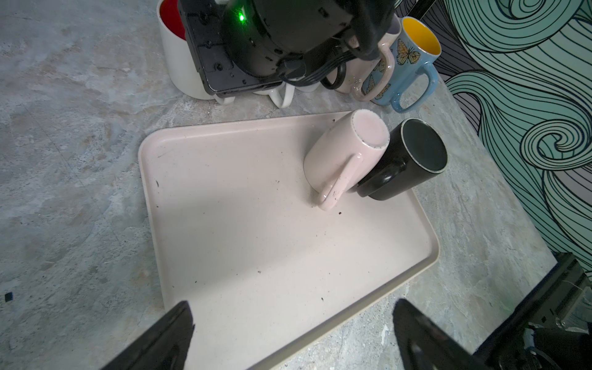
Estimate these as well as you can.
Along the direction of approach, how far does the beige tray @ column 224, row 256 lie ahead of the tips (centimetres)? 11.6 cm.
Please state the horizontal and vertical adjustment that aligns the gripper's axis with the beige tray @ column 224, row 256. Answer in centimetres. Left: 7.3 cm / down: 7.7 cm.
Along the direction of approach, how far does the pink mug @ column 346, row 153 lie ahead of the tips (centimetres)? 16.5 cm.
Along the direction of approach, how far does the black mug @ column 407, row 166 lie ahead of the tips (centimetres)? 18.0 cm.
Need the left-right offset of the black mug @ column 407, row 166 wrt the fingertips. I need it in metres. Right: 0.147 m.
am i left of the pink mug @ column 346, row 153 Yes.
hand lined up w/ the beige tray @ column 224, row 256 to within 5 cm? No.
